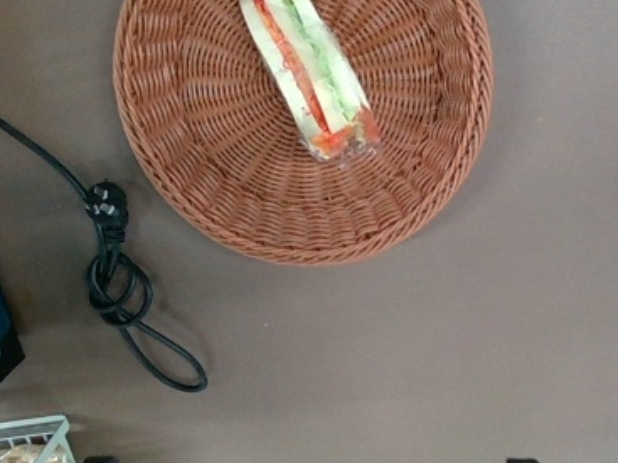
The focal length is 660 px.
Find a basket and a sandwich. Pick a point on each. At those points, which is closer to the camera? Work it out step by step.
Basket: at (186, 118), depth ≈ 55.2 cm
Sandwich: at (309, 91), depth ≈ 45.2 cm
Depths: 45.2 < 55.2
Closer to the camera: sandwich
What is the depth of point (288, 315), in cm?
63.8
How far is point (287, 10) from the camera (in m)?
0.48
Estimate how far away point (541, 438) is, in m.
0.69
